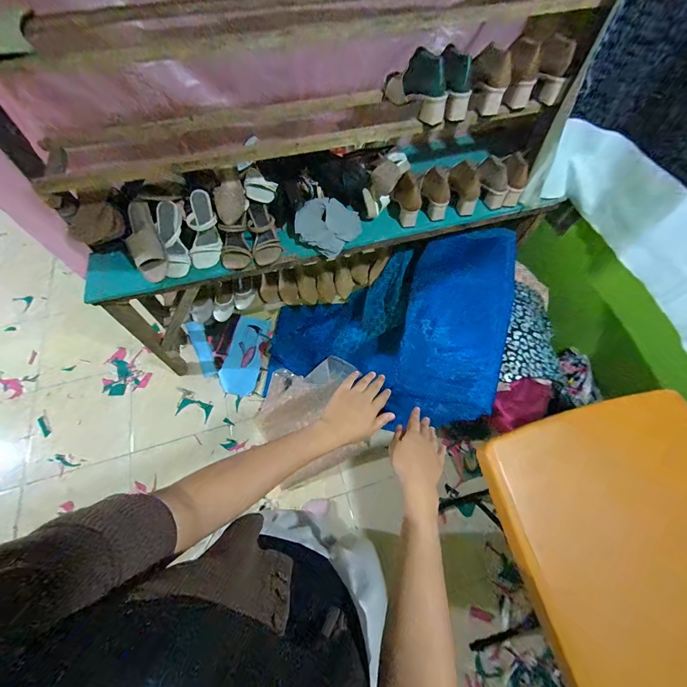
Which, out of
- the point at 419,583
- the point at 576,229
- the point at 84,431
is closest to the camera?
the point at 419,583

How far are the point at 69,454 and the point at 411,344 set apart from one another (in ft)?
4.592

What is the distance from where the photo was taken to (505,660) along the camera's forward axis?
921 millimetres

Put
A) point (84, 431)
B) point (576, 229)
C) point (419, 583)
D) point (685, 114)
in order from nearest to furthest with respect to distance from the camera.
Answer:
point (419, 583), point (685, 114), point (576, 229), point (84, 431)

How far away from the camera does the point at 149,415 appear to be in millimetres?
1277

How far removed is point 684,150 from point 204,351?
169.8 centimetres

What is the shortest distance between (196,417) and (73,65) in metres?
1.145

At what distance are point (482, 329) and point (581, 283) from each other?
59.0cm

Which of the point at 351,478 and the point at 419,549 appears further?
the point at 351,478

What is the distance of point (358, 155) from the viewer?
0.922 metres

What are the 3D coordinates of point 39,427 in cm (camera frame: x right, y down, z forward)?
(-124.8, 34.3, 122.9)

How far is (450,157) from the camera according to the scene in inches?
43.88

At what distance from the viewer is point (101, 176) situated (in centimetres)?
80.5

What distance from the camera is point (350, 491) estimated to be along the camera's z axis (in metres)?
1.151

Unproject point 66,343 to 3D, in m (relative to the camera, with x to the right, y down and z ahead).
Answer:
(-1.273, 0.001, 1.374)

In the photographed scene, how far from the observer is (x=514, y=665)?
914 millimetres

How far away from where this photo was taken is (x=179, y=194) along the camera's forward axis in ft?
2.997

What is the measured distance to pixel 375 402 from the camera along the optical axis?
48.2cm

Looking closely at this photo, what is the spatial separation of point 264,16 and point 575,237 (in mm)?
1164

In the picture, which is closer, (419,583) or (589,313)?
(419,583)

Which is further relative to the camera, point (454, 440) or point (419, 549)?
point (454, 440)

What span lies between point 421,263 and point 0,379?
1.884m

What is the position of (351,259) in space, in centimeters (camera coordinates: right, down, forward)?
(3.2, -35.4, 127.0)
